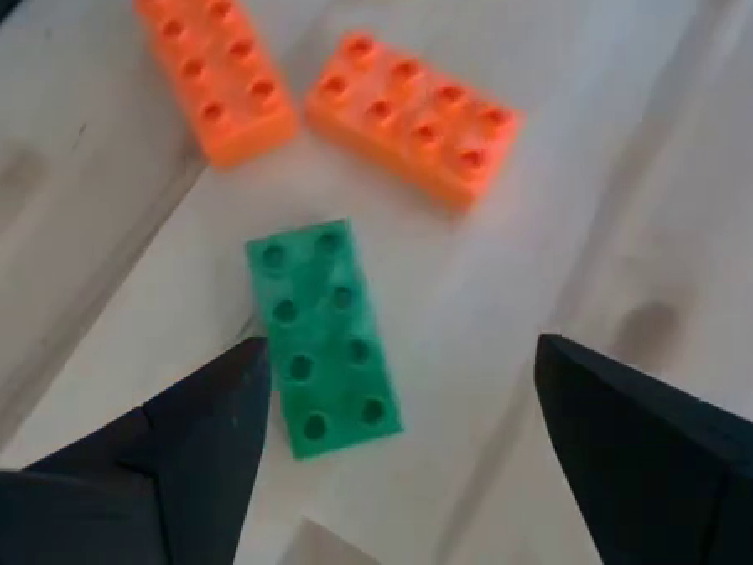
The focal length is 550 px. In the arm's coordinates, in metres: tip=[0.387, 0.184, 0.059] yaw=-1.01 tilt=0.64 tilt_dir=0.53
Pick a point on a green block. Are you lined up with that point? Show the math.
Green block: pixel (322, 339)
Going straight down, the gripper lands at: (389, 376)
Error right in the image: about -0.019 m
Error up in the image: about 0.011 m
Image right, in the arm's axes = (cos(yaw), sin(yaw)) = (cos(-1.01), sin(-1.01)) = (0.532, -0.847)
Image up, in the arm's axes = (-sin(yaw), cos(yaw)) = (0.847, 0.532)
Move = error right * image right + error up * image up = -0.019 * (0.532, -0.847) + 0.011 * (0.847, 0.532) = (-0.001, 0.022) m
Target = tip + move = (0.387, 0.184) + (-0.001, 0.022) = (0.386, 0.206) m
Distance to move = sqrt((-0.001)^2 + 0.022^2) = 0.022 m
Lined up (within 0.02 m)? 0.022 >= 0.02, so no
